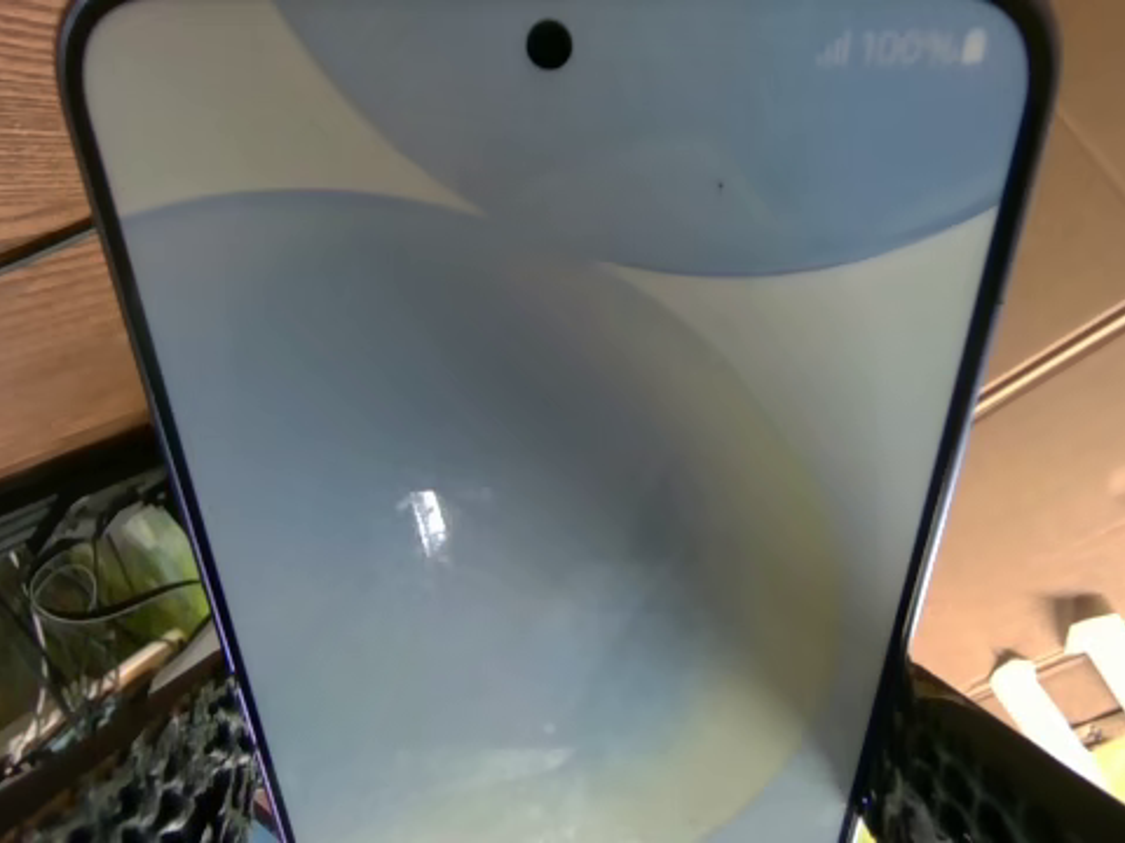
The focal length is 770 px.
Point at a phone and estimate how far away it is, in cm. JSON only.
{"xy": [558, 254], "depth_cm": 6.2}
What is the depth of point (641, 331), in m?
0.064
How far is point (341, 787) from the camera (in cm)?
9.0
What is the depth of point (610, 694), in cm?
8.1
